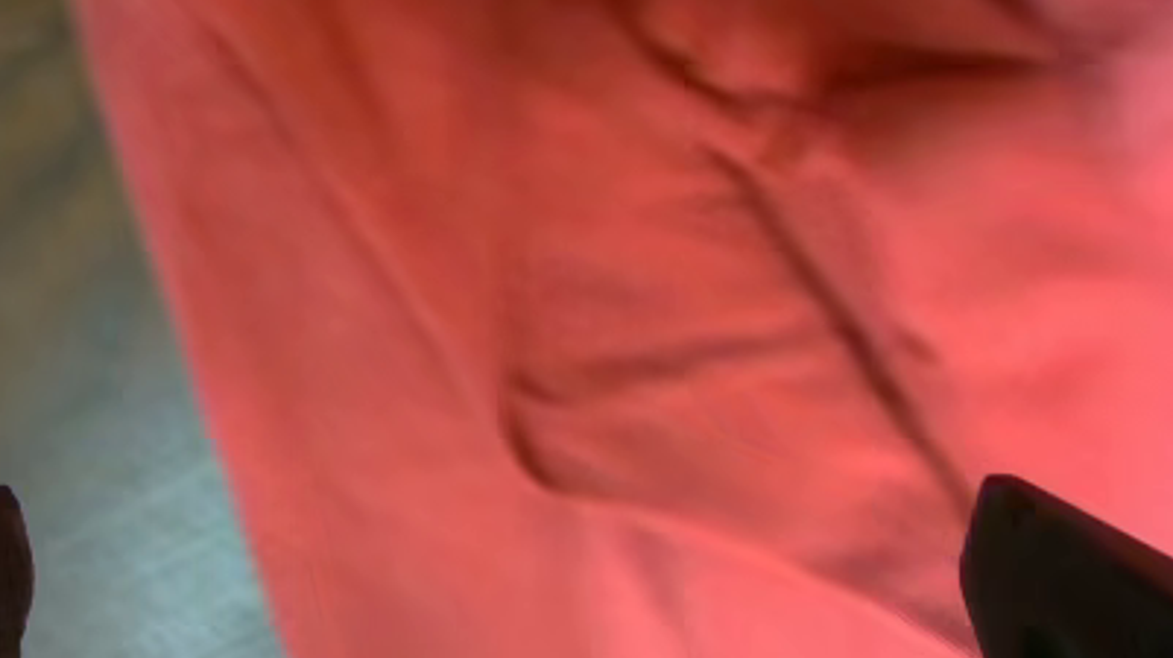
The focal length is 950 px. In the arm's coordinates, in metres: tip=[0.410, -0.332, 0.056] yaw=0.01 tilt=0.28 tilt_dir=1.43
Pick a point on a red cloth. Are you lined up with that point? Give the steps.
Red cloth: pixel (767, 159)
Going straight down, the gripper lands at: (473, 362)
Gap right in the picture ≈ 0.047 m
Gap up in the picture ≈ 0.034 m
Picture right, in the arm's axes = (cos(yaw), sin(yaw)) = (cos(0.01), sin(0.01)) = (1.000, 0.010)
Picture up, in the arm's axes = (-sin(yaw), cos(yaw)) = (-0.010, 1.000)
Move = gap right × picture right + gap up × picture up = 0.047 × (1.000, 0.010) + 0.034 × (-0.010, 1.000) = (0.047, 0.034) m
Goal = tip + move = (0.410, -0.332) + (0.047, 0.034) = (0.457, -0.298) m
Distance to move = √(0.047² + 0.034²) = 0.058 m
Lined up (within 0.02 m)? 0.058 ≥ 0.02, so no
